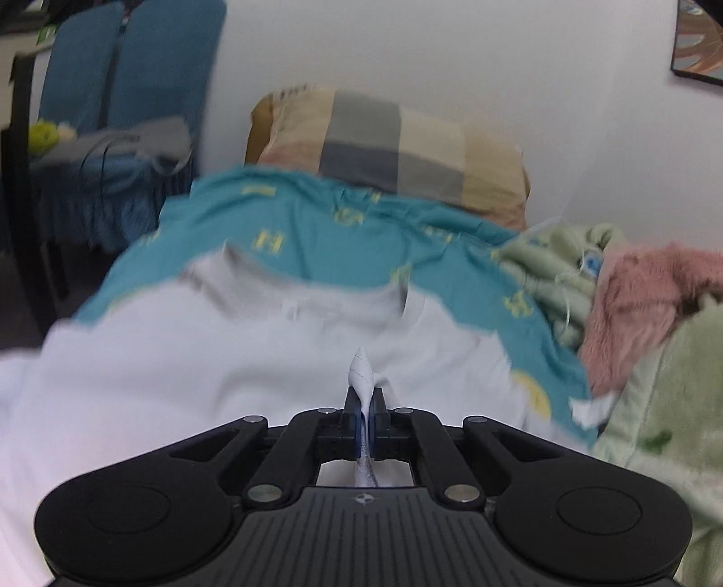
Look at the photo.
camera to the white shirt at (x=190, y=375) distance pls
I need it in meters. 0.19
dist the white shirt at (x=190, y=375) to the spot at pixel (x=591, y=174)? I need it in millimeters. 1316
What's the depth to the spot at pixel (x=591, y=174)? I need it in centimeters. 94
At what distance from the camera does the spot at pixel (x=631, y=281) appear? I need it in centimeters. 38
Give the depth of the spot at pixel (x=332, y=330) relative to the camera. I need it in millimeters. 275
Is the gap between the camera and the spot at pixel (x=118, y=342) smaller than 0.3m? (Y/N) Y.
